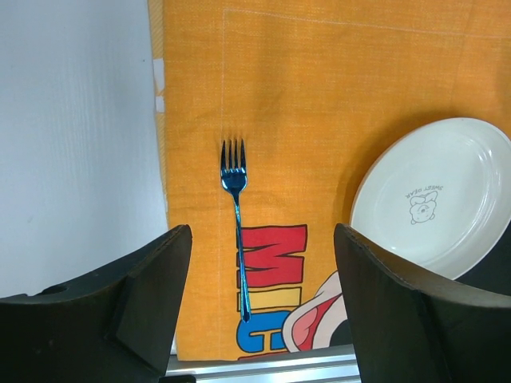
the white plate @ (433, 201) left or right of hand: right
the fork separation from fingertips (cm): 14.7
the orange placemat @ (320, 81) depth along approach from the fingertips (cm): 17.2
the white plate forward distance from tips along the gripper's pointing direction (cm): 13.5
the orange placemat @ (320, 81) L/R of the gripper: right
